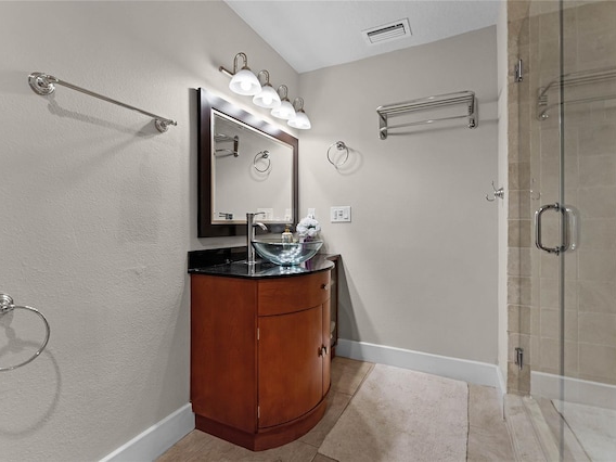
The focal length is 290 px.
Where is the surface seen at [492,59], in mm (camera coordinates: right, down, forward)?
(1189, -1102, 1812)

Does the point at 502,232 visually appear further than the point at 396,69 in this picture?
No

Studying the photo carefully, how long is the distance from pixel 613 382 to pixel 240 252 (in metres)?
2.00

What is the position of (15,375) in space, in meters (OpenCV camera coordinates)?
(-0.88, 0.44, 0.89)

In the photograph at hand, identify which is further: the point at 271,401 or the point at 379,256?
the point at 379,256

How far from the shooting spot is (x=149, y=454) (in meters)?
1.24

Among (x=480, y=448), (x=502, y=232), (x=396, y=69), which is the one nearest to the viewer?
(x=480, y=448)

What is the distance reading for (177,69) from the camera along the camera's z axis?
1.40 meters

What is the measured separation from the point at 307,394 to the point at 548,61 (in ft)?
6.75

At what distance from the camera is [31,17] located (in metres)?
0.93

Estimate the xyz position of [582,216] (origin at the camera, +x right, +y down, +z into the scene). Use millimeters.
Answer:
(1267, -67, 1289)

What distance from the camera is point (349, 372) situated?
2.00 meters

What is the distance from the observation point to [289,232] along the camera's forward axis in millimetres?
2143

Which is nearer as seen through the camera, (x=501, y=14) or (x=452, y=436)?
(x=452, y=436)

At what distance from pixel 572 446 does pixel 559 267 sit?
75cm

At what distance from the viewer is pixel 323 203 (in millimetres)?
2323

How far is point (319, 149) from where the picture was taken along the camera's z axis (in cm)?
234

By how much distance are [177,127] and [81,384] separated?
1122 millimetres

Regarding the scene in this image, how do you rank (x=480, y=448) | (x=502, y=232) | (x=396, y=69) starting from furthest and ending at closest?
(x=396, y=69), (x=502, y=232), (x=480, y=448)

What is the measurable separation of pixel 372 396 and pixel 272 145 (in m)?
1.78

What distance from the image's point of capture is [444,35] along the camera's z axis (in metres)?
1.90

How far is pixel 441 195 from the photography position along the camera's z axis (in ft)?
6.35

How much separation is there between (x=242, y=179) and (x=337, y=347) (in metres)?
1.47
